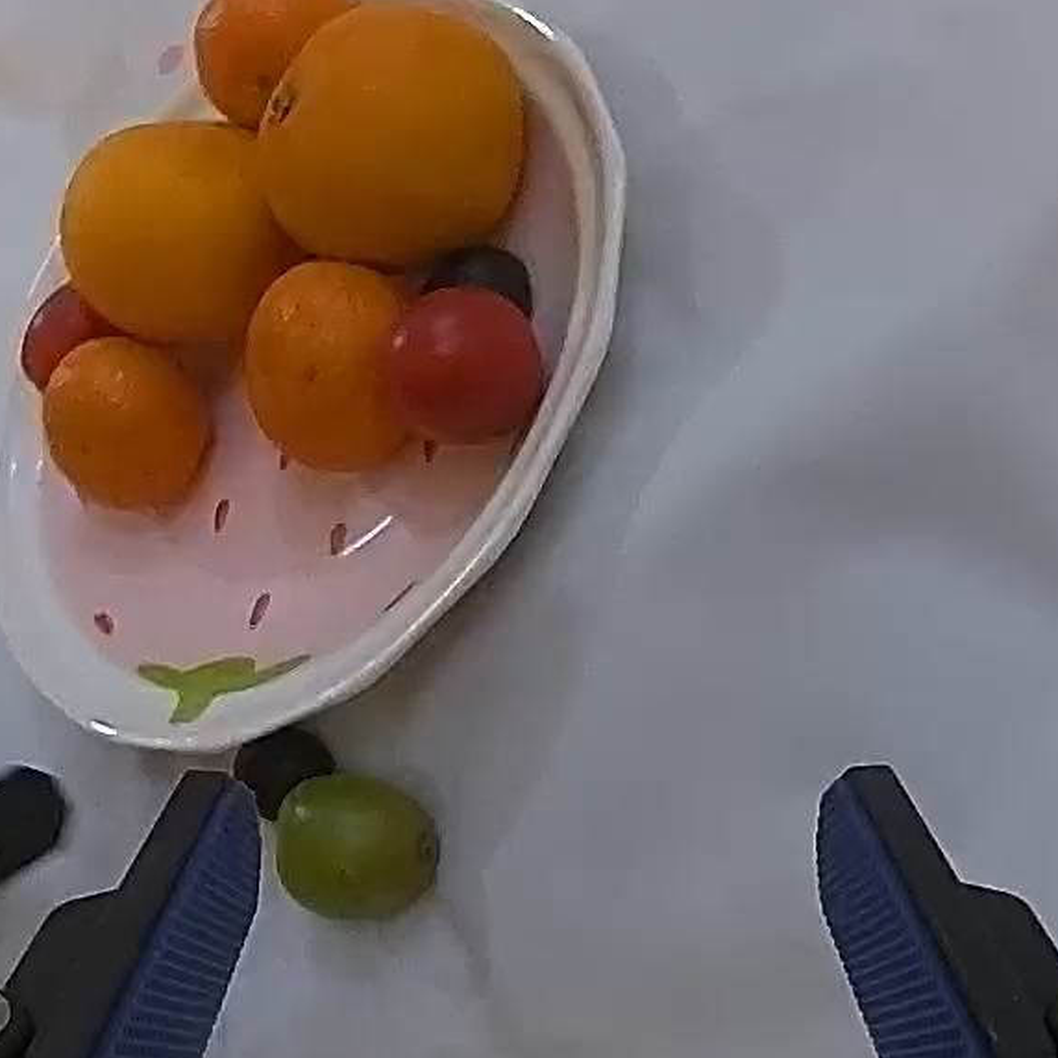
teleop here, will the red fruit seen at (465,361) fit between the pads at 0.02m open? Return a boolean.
False

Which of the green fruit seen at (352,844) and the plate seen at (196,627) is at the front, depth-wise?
green fruit

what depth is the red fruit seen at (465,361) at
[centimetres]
21

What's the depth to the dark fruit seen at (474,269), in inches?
9

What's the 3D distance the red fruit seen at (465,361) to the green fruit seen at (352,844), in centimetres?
9

